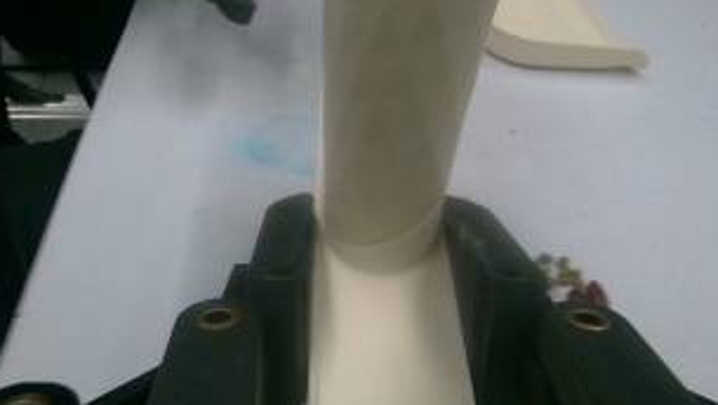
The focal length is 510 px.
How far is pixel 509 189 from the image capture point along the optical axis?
249 mm

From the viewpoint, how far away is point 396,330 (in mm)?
85

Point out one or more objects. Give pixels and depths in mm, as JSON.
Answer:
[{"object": "upright handle", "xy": [401, 83], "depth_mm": 72}]

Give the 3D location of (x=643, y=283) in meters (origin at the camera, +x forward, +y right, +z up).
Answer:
(0.217, 0.118, -0.034)

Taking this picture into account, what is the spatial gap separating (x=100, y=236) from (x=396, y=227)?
0.160 metres

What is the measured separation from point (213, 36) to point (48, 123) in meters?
1.130

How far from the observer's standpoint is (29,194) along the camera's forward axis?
28.8 centimetres

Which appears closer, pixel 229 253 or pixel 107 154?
pixel 229 253

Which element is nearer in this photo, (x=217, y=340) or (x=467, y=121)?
(x=217, y=340)

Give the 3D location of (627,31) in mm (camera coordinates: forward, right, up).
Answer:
(379, 191, 122)

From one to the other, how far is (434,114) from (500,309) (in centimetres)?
3.1

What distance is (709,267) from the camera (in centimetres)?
22.8

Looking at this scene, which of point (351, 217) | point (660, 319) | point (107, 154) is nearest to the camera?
point (351, 217)

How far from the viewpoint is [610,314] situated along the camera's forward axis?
2.92 inches

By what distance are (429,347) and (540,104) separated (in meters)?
0.252

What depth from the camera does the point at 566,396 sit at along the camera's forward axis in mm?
64

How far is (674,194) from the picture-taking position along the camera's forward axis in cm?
26.0

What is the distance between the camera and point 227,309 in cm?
7.3
